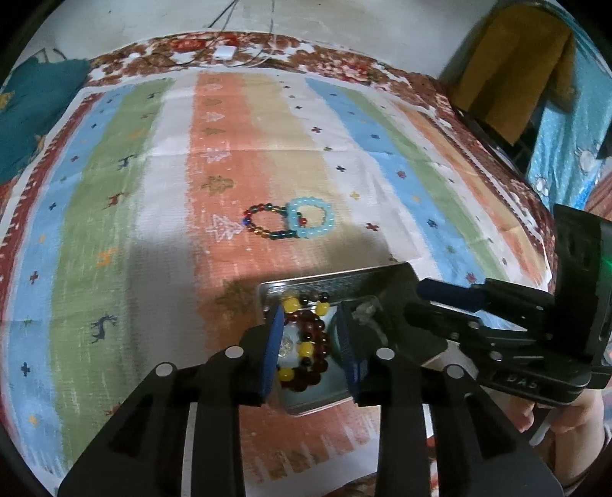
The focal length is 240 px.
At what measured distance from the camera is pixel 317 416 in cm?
16.7

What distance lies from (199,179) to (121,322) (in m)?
0.20

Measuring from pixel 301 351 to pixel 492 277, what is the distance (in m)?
0.38

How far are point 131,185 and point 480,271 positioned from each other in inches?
22.10

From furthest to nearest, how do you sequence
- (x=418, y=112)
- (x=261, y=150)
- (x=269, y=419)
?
(x=418, y=112), (x=261, y=150), (x=269, y=419)

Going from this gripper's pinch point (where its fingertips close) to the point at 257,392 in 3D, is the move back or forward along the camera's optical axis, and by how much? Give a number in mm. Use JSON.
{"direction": "back", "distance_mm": 66}

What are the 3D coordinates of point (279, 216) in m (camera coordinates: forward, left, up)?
(0.278, 0.037, 0.043)

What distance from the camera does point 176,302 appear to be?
0.19 meters

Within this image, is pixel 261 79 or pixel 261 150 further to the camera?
pixel 261 79

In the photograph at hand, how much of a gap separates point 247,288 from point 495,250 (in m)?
0.51

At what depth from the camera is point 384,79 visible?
79.3 centimetres

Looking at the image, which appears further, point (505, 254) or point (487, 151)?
point (487, 151)

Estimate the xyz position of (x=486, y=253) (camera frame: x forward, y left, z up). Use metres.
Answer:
(0.380, -0.359, -0.001)

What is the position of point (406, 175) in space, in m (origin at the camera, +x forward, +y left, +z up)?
(0.425, -0.194, 0.154)

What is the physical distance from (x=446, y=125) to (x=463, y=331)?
3.578 feet

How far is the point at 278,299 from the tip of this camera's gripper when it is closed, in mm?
64

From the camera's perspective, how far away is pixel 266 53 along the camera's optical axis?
608 mm

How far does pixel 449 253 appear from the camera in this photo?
334 mm

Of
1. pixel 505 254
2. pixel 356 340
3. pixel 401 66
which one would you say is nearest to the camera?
pixel 356 340

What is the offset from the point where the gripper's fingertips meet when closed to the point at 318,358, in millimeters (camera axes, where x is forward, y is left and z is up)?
(68, -8, -62)

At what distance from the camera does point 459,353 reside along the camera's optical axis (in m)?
0.23

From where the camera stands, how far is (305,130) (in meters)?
0.41

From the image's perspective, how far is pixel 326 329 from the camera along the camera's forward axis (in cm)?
21.7

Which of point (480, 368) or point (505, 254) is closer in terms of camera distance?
point (480, 368)

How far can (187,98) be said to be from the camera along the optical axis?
1.234 ft

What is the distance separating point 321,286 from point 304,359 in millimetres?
72

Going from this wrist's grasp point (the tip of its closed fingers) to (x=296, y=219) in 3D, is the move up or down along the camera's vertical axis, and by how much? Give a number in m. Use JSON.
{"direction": "up", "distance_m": 0.074}
